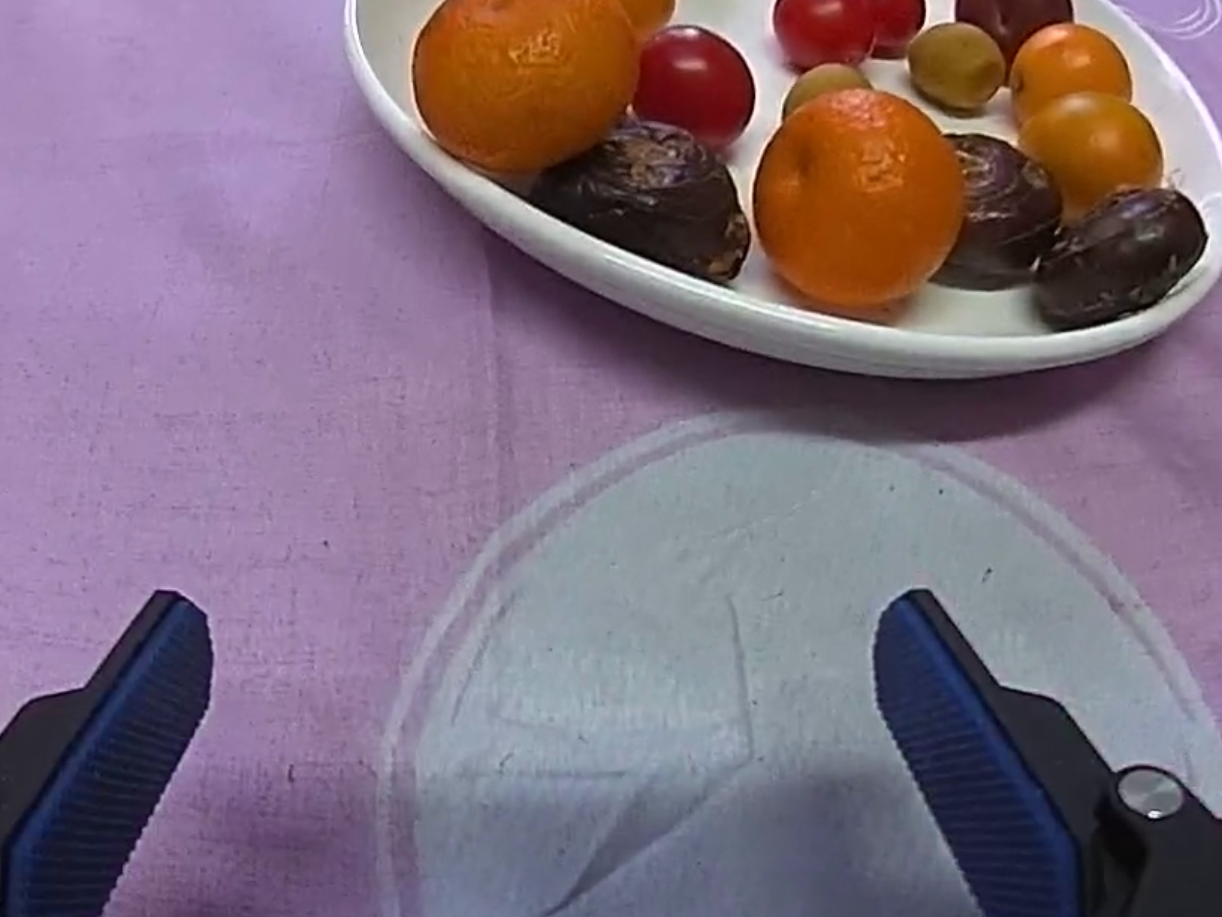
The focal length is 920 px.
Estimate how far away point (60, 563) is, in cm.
15.9
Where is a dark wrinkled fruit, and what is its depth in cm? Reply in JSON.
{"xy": [648, 187], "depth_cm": 17.3}
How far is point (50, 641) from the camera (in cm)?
14.8
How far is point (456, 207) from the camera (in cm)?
22.3
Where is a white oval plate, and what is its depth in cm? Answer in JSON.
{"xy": [757, 302], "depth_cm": 15.4}
